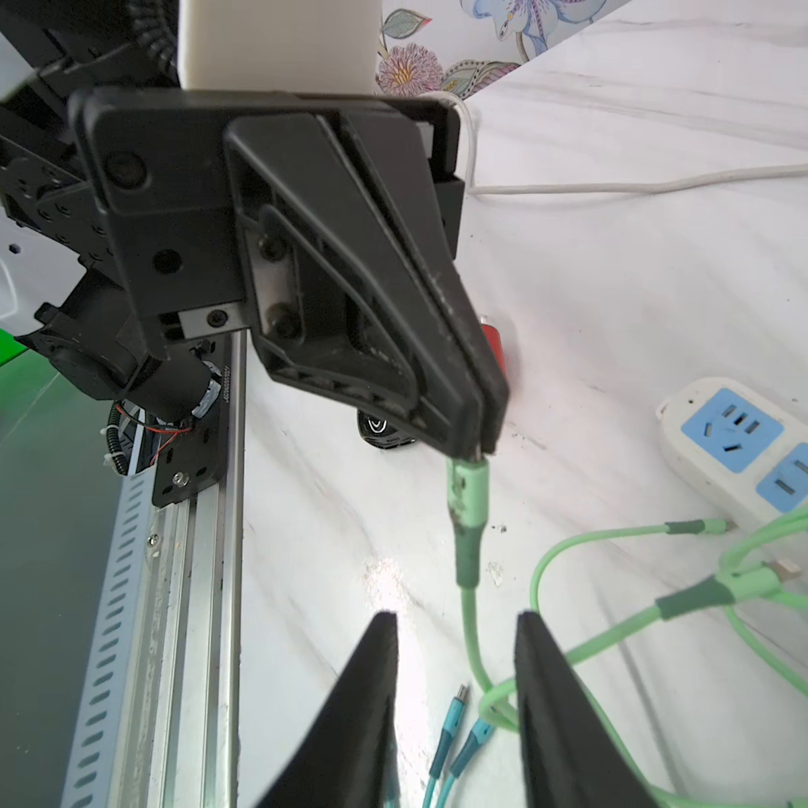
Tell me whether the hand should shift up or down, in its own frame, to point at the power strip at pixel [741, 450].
down
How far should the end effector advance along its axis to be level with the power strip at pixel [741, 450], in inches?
4.9
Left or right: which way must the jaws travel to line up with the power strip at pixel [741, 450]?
right
